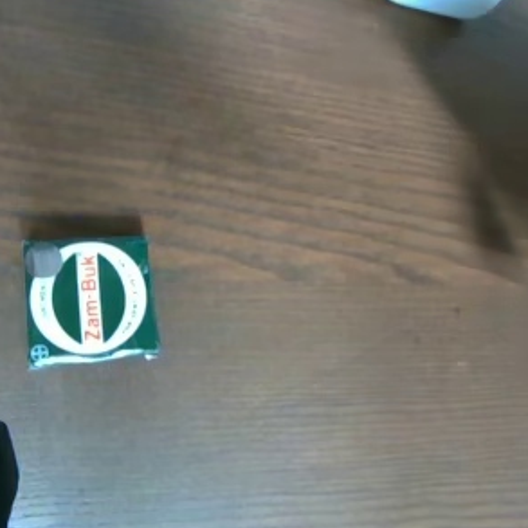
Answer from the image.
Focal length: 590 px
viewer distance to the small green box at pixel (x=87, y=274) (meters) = 0.295
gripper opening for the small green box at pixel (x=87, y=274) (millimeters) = 60
